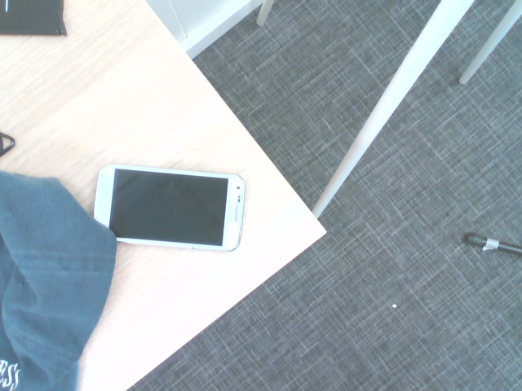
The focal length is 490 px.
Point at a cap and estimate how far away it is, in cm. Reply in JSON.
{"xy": [41, 278], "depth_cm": 41.4}
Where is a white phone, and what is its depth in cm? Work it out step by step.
Pixel: (172, 206)
Edges: (94, 201), (243, 214)
Span in pixels = sqrt((243 - 94)^2 + (214 - 201)^2) = 150 px
Real span ≈ 13.1 cm
Distance = focal length * real span / span in pixels = 490 * 13.1 / 150 = 42.8 cm
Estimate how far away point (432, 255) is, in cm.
106.0
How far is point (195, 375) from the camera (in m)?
1.050
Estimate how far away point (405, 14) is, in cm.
112.6
